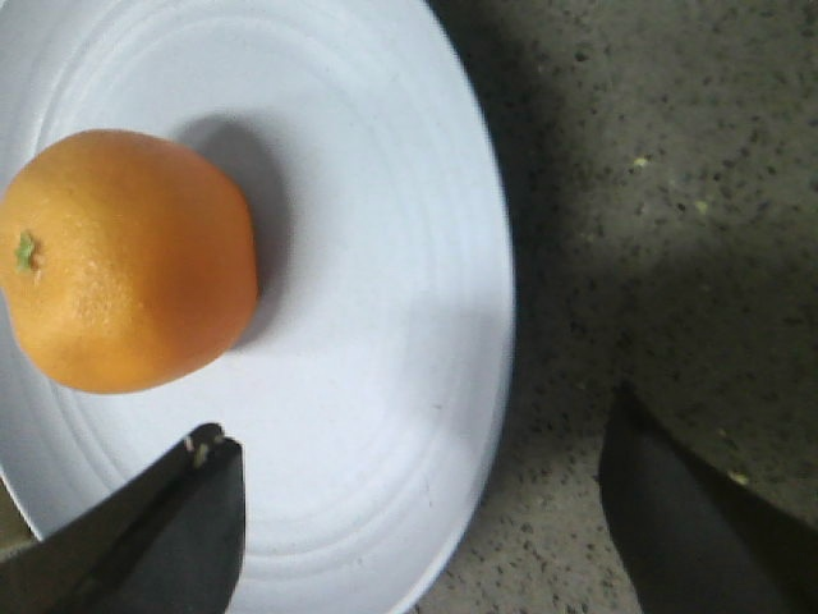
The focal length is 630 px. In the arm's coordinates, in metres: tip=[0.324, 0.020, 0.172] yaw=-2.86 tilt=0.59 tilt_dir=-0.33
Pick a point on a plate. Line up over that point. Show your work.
Plate: at (359, 390)
Going straight down, the gripper lands at: (485, 427)
Offset right in the picture ≈ -0.051 m
Offset up in the picture ≈ 0.000 m
Picture right, in the arm's axes = (cos(yaw), sin(yaw)) = (cos(-2.86), sin(-2.86)) = (-0.961, -0.278)
Picture up, in the arm's axes = (-sin(yaw), cos(yaw)) = (0.278, -0.961)
Move = offset right × picture right + offset up × picture up = -0.051 × (-0.961, -0.278) + 0.000 × (0.278, -0.961) = (0.049, 0.014) m
New position = tip + move = (0.324, 0.020) + (0.049, 0.014) = (0.373, 0.034) m
Distance to move = √(0.049² + 0.014²) = 0.051 m
Lined up to begin with (within 0.02 m)? 0.051 ≥ 0.02, so no
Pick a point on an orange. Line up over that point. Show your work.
Orange: at (129, 284)
Going straight down, the gripper lands at: (485, 427)
Offset right in the picture ≈ -0.080 m
Offset up in the picture ≈ 0.034 m
Picture right, in the arm's axes = (cos(yaw), sin(yaw)) = (cos(-2.86), sin(-2.86)) = (-0.961, -0.278)
Picture up, in the arm's axes = (-sin(yaw), cos(yaw)) = (0.278, -0.961)
Move = offset right × picture right + offset up × picture up = -0.080 × (-0.961, -0.278) + 0.034 × (0.278, -0.961) = (0.086, -0.010) m
New position = tip + move = (0.324, 0.020) + (0.086, -0.010) = (0.410, 0.010) m
Distance to move = √(0.086² + (-0.010)²) = 0.087 m
Lined up to begin with (within 0.02 m)? 0.087 ≥ 0.02, so no
